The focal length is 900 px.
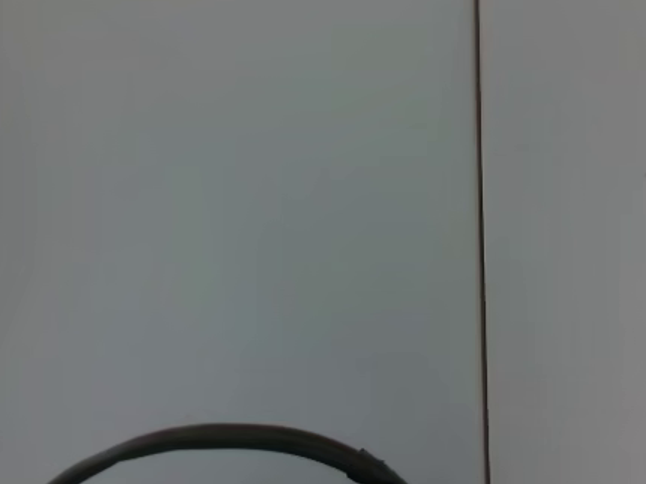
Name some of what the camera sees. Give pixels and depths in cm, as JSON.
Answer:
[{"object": "handle", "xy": [213, 441], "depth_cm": 44.9}]

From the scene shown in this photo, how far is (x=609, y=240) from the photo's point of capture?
1.250 ft

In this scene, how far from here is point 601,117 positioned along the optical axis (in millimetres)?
377

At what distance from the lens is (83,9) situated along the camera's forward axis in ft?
1.482

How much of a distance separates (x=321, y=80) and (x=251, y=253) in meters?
0.089

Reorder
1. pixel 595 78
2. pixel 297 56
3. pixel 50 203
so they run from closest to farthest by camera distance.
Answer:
pixel 595 78 < pixel 297 56 < pixel 50 203

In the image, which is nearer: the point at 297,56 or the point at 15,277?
the point at 297,56

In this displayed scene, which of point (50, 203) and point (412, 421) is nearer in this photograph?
point (412, 421)

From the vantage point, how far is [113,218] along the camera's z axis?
0.456m

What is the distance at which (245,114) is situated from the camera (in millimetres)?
429

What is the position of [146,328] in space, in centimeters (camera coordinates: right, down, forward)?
(-8.8, 4.3, 45.6)

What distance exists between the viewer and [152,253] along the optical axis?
0.451m

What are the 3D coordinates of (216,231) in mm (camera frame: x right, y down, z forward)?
(-51, -5, 439)

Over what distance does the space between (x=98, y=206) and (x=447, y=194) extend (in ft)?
0.582

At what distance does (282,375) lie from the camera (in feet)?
1.429

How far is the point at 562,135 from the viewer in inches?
15.03

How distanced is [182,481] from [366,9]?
24.7cm

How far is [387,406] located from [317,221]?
92 mm
